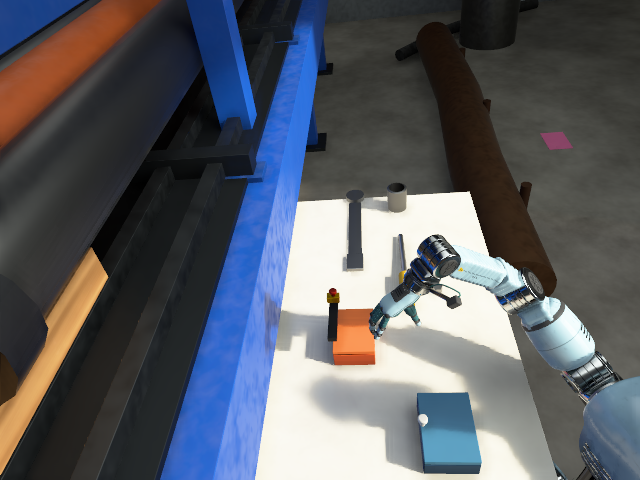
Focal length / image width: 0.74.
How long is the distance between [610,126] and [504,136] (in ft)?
2.652

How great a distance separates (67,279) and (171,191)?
2.133 ft

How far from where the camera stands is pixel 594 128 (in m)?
3.765

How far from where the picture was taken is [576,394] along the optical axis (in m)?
2.127

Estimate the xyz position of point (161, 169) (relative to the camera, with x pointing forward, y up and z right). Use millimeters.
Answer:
(1571, 230, -518)

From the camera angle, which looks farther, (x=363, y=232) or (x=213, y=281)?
(x=363, y=232)

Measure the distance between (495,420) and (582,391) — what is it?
22.1 cm

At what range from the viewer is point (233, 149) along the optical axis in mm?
1566

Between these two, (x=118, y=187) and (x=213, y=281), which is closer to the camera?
(x=118, y=187)

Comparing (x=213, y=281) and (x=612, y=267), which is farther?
(x=612, y=267)

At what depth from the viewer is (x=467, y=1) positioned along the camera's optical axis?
5046 millimetres

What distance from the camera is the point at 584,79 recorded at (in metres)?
4.417

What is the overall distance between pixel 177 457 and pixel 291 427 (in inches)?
17.26

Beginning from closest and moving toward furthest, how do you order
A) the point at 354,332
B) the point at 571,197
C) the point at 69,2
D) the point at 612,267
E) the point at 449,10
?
the point at 69,2 < the point at 354,332 < the point at 612,267 < the point at 571,197 < the point at 449,10

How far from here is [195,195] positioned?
1431 millimetres

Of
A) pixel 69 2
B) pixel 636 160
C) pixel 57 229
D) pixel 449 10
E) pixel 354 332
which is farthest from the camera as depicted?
pixel 449 10

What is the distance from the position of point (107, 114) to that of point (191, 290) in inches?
18.50

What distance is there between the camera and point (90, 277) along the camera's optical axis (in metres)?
1.113

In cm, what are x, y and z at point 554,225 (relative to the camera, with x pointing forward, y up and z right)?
(297.3, 9.0, 144.9)

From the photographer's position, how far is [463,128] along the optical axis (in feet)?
10.842

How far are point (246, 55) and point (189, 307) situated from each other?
5.626 ft

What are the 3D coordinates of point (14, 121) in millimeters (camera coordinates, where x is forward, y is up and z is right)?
(1097, 270, -697)

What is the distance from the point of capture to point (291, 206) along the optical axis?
180.7cm
